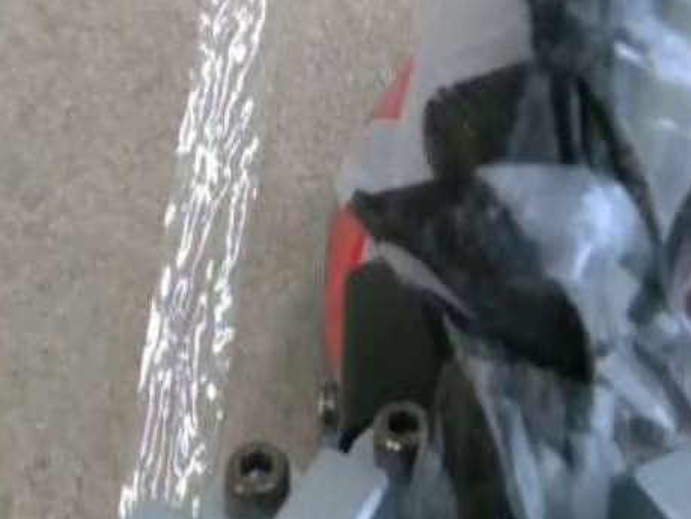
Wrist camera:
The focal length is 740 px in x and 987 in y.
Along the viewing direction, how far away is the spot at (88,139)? 380 mm
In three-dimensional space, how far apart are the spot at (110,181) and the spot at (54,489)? 119 mm
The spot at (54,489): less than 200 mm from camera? nope
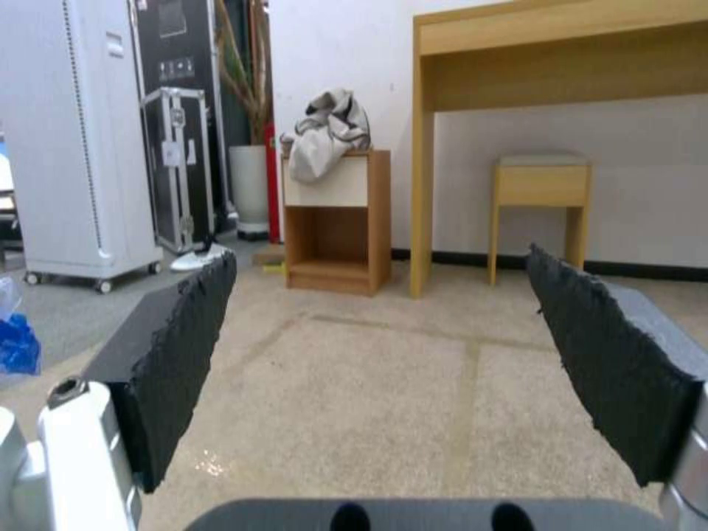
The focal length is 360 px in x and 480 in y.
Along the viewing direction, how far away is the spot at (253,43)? 2629 mm
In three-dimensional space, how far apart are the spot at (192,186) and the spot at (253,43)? 1035 mm
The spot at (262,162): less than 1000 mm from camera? nope
